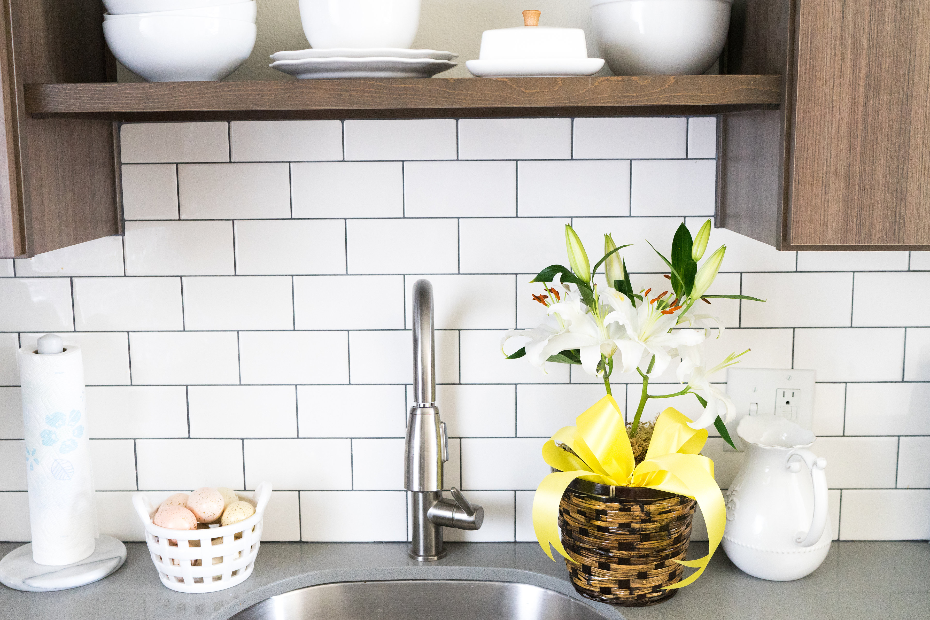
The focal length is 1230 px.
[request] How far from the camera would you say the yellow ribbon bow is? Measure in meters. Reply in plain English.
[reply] I'd estimate 1.59 m.
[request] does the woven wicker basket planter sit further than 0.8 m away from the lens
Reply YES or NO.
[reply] YES
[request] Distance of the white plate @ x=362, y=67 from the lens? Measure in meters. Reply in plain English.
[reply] Its depth is about 1.46 m.
